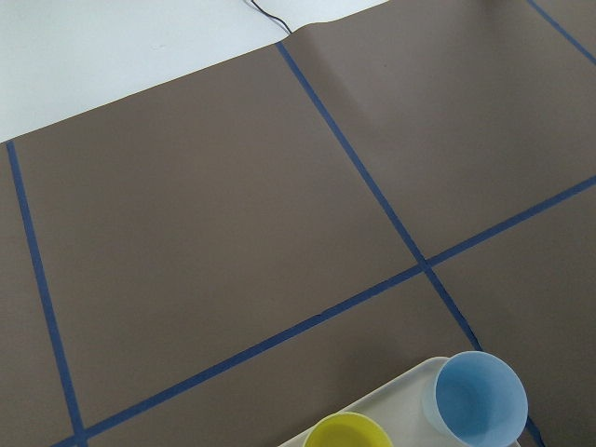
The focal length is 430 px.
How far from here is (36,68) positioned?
775 millimetres

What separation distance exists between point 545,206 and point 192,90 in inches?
19.14

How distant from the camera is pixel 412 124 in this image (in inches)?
22.86

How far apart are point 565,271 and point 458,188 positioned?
0.15 metres

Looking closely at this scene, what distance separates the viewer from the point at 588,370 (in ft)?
1.46

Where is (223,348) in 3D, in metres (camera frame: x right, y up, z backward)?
(-0.080, -0.130, -0.459)

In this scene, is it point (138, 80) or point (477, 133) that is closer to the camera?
point (477, 133)

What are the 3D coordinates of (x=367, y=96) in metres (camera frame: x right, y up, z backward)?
(0.096, 0.180, -0.602)

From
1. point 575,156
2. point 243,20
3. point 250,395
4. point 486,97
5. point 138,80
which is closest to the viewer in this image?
point 250,395

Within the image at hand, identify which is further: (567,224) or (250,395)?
(567,224)

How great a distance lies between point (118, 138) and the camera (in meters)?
0.58

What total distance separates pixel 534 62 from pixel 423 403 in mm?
505

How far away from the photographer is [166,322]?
1.547 ft

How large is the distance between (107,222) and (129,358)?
0.17m

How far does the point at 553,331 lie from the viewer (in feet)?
1.51

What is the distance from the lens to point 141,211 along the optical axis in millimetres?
530

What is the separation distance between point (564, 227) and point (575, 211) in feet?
0.09

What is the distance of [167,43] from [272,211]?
0.47 metres

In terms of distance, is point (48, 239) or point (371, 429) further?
point (48, 239)

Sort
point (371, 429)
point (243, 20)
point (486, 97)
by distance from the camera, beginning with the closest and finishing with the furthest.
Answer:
point (371, 429), point (486, 97), point (243, 20)

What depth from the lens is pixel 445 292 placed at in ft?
1.58

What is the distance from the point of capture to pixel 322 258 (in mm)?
500

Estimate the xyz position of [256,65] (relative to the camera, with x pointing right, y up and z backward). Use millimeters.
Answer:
(-61, 233, -629)
